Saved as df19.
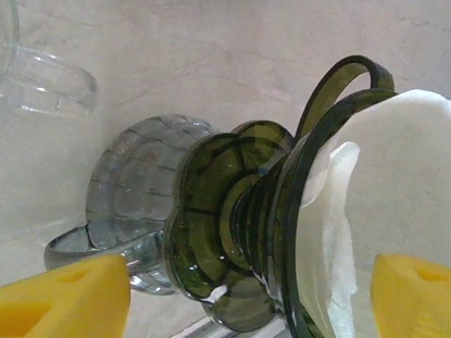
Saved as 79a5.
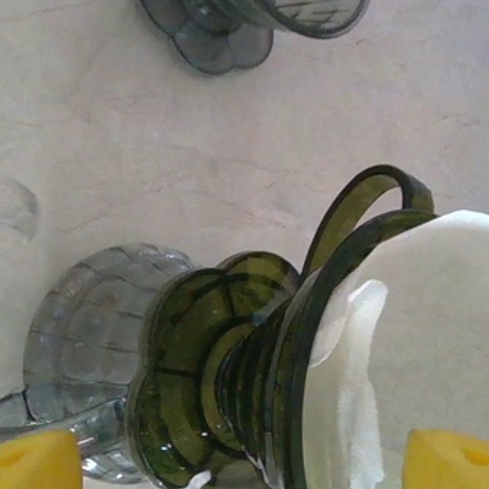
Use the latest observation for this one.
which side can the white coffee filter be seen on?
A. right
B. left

A

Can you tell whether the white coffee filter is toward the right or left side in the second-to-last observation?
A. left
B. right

B

